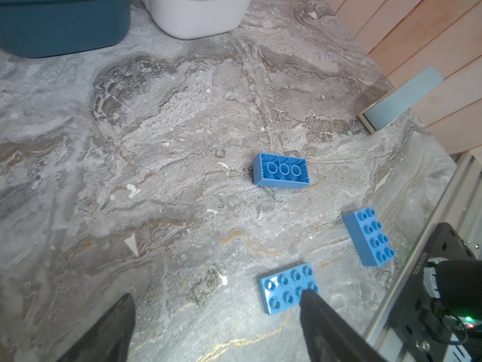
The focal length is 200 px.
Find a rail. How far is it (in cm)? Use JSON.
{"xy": [438, 218], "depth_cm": 32.6}
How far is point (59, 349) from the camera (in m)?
0.152
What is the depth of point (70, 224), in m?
0.178
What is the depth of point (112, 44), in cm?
23.6
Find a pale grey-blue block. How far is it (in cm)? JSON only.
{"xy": [404, 97], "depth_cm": 30.4}
